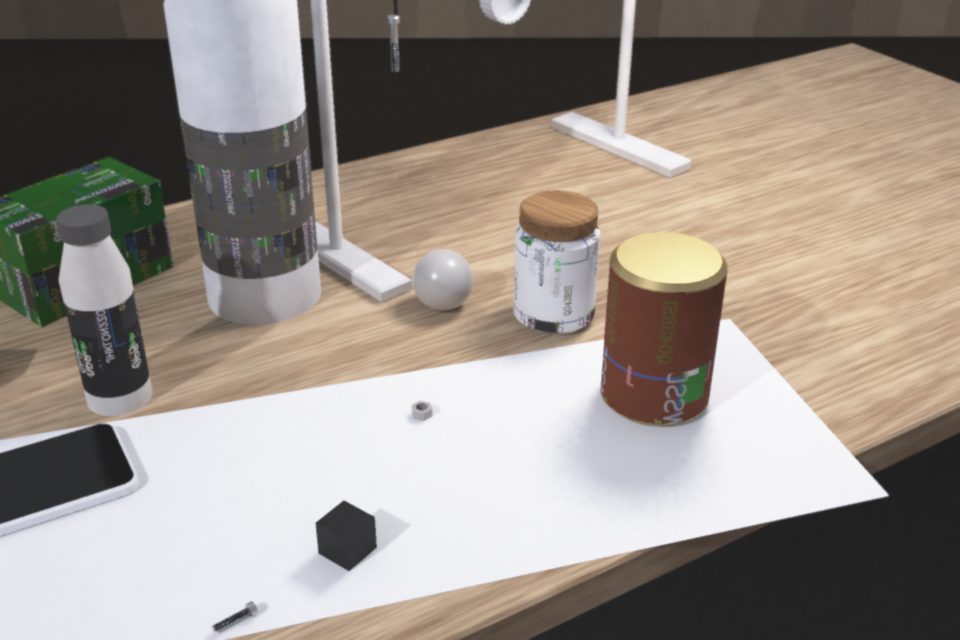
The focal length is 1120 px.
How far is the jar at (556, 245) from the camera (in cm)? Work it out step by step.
Actual size ≈ 10.5 cm
Edges: (555, 334), (558, 190)
Size in the image = √((558 - 555)² + (334 - 190)²) = 144 px
Depth = focal length × actual size / size in the image = 1120 × 10.5 / 144 = 81.7 cm
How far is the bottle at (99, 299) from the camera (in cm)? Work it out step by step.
Actual size ≈ 14.3 cm
Edges: (80, 205), (122, 414)
Size in the image = √((122 - 80)² + (414 - 205)²) = 213 px
Depth = focal length × actual size / size in the image = 1120 × 14.3 / 213 = 75.2 cm
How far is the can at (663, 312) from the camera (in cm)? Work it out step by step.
Actual size ≈ 12.6 cm
Edges: (652, 425), (671, 233)
Size in the image = √((671 - 652)² + (425 - 233)²) = 193 px
Depth = focal length × actual size / size in the image = 1120 × 12.6 / 193 = 73.1 cm
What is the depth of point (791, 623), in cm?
147.2
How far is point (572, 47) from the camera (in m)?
3.377
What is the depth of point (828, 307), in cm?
87.0
